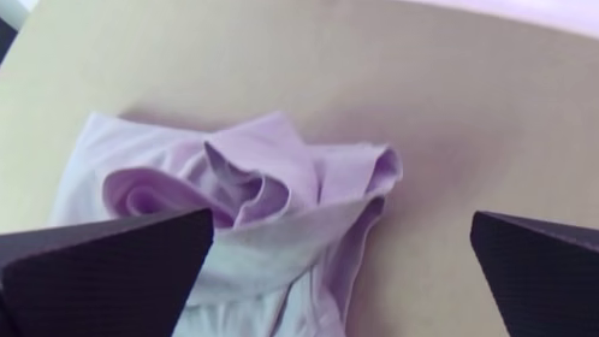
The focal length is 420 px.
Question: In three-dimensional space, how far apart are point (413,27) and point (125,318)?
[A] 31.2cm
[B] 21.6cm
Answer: [A]

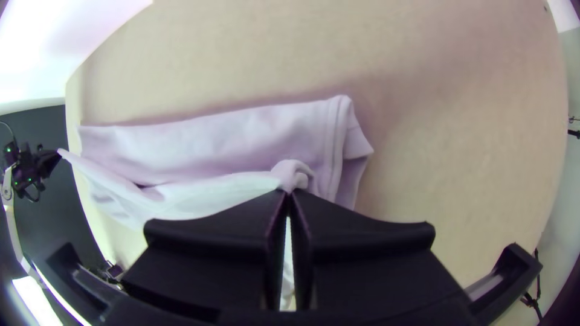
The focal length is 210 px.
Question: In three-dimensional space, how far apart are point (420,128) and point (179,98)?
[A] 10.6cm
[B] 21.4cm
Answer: [B]

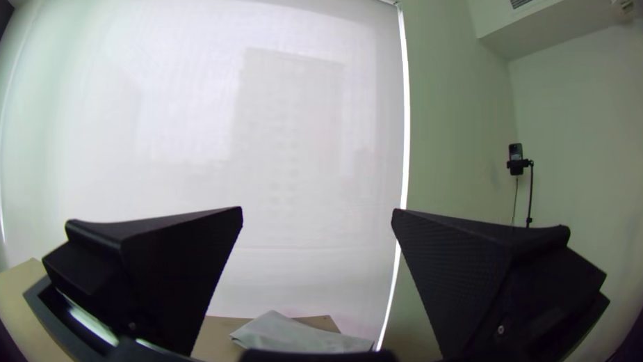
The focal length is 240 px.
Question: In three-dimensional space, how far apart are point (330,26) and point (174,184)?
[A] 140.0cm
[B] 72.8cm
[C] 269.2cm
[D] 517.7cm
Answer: [B]

